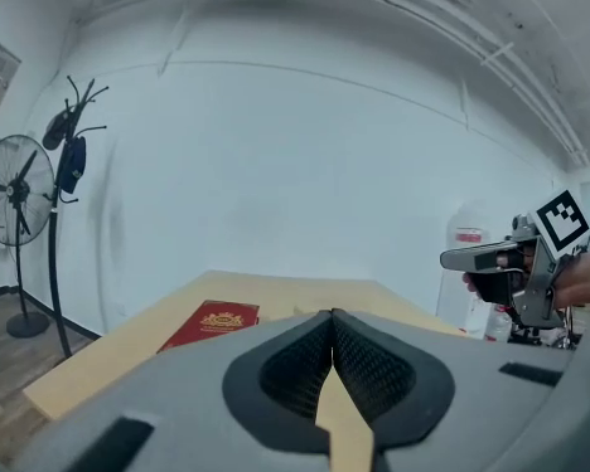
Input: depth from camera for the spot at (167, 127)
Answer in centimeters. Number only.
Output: 100.9
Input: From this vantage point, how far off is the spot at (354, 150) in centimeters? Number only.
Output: 109.1
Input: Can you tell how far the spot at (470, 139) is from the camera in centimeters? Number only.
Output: 113.6
